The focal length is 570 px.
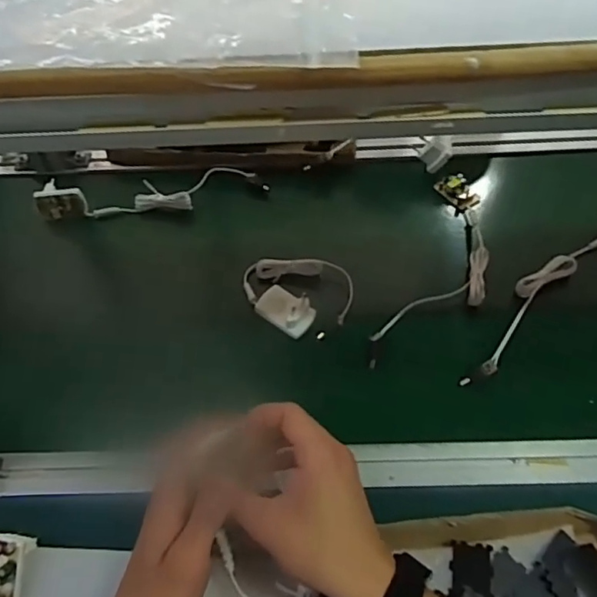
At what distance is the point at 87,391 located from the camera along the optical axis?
103.3cm

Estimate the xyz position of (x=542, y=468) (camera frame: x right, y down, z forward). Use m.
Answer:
(0.224, 0.156, 0.526)

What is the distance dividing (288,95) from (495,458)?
41.1 cm

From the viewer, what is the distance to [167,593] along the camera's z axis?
0.362 m

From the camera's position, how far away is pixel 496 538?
0.477 m

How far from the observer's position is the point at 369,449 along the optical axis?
0.543 metres

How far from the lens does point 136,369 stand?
1070mm

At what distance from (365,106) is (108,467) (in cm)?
46.4

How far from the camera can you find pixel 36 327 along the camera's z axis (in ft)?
3.211

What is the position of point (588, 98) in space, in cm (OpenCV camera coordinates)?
(12.7, -8.8, 25.0)

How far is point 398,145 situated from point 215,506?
54.9 centimetres

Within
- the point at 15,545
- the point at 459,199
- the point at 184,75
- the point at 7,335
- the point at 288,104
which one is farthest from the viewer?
the point at 7,335

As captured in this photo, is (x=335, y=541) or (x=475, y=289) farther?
(x=475, y=289)

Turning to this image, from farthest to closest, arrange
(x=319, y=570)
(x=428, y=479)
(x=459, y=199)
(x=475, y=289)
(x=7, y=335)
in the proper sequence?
(x=7, y=335), (x=459, y=199), (x=475, y=289), (x=428, y=479), (x=319, y=570)

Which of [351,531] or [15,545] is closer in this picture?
[351,531]

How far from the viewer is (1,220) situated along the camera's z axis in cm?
117.2

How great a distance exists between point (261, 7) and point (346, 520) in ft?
1.002

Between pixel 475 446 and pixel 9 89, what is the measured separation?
46.9 centimetres

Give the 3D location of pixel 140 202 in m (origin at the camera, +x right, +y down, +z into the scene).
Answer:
(-0.203, -0.123, 0.737)

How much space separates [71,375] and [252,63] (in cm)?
90.9

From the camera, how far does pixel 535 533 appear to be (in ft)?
1.572

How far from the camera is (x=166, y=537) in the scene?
14.81 inches

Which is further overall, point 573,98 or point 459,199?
point 459,199
